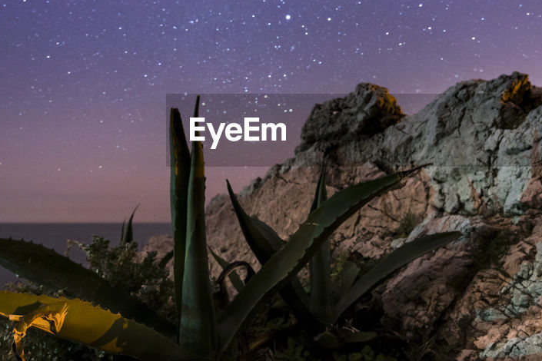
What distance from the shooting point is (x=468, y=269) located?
11.1 ft

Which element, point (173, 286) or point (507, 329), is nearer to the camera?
point (507, 329)

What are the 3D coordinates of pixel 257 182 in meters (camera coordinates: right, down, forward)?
(-0.17, 0.01, 6.90)

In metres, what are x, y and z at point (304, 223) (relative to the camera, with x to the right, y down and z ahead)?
(0.24, 0.28, 2.81)

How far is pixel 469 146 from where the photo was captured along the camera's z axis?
479 cm

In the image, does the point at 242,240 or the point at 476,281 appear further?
the point at 242,240

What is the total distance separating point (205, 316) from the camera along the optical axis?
2.75m

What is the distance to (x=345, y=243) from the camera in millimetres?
5025

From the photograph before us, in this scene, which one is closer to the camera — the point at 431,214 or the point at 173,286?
the point at 173,286

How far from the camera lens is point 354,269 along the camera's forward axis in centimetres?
386

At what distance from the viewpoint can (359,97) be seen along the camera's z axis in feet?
21.0

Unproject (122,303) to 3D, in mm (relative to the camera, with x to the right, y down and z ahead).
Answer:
(-922, 761, 2902)

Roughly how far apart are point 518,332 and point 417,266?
972 mm

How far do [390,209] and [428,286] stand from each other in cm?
180

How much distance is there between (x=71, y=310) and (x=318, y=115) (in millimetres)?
5283

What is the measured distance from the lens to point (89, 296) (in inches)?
109

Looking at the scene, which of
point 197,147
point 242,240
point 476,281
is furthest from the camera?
point 242,240

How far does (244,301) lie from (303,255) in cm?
52

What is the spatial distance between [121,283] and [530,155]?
13.0 feet

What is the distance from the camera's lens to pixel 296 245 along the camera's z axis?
9.05 ft

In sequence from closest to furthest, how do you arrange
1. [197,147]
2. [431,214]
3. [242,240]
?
[197,147] → [431,214] → [242,240]

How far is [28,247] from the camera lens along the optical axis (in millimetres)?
2600

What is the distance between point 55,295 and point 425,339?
269cm
